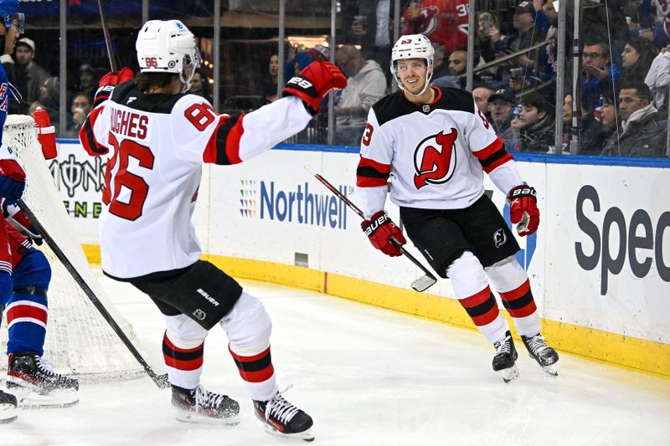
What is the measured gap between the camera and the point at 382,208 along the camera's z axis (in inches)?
298

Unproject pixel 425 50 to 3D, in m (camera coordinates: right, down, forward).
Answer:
(0.32, -0.61, 7.29)

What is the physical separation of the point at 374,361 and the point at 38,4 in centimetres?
788

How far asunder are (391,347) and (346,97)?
3672 mm

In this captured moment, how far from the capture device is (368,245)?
1094cm

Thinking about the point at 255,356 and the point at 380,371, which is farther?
the point at 380,371

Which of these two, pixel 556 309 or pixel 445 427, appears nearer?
pixel 445 427

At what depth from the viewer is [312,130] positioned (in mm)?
12625

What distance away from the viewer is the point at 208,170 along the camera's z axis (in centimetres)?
1318

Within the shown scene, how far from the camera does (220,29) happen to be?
14.1m

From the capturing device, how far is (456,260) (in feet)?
23.7

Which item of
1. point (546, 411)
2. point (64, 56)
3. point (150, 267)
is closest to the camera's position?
point (150, 267)

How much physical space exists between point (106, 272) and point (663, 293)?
255 cm

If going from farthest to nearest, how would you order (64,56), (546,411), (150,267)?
(64,56) → (546,411) → (150,267)

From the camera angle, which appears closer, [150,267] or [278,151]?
[150,267]

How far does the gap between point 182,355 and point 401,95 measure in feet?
6.16

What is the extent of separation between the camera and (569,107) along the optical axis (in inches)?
355

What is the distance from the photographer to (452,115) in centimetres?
747

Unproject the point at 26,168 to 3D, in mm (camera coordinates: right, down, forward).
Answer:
(-1135, -200, 7570)

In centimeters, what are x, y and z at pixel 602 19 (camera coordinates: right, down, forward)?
(113, -86, 869)

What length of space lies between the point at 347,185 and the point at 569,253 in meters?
2.88

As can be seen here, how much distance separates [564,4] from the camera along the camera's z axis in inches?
354

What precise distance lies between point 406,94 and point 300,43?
5487 millimetres
